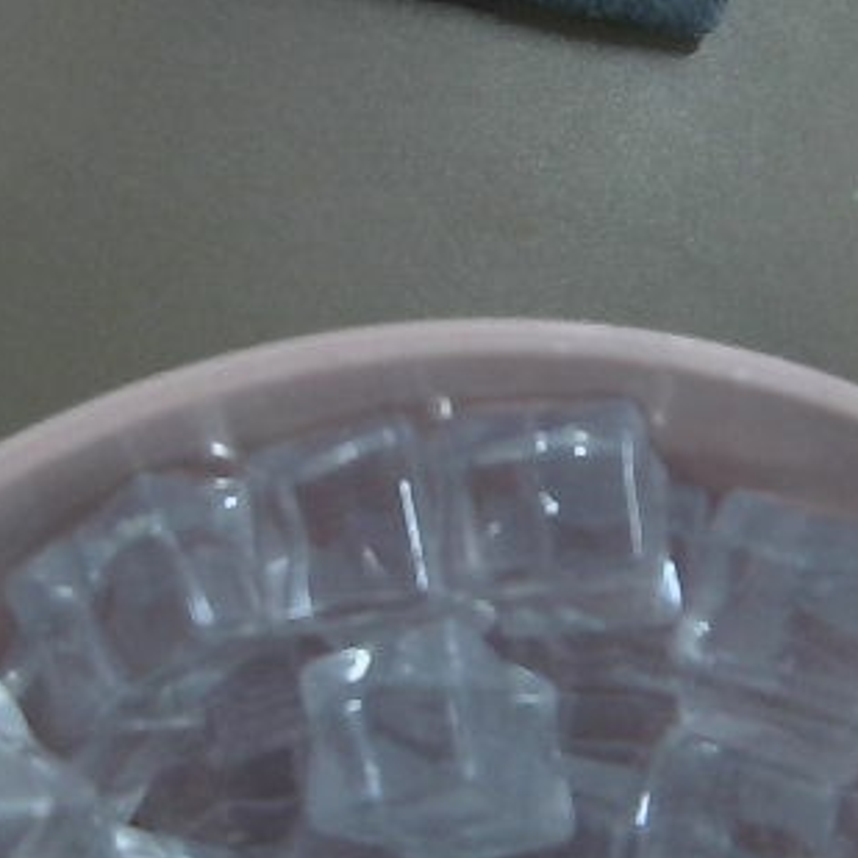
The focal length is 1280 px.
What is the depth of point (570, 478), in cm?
16.4
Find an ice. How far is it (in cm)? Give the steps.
Location: (434, 759)
Endpoints: (309, 767), (554, 730)
Size in pixels = sqrt((554 - 309)**2 + (767 - 730)**2) = 248 px
True size ~ 3.0 cm
Distance = focal length * true size / size in pixels = 1280 * 3.0 / 248 = 15.5 cm
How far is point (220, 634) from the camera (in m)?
0.15
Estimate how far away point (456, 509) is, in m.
0.16
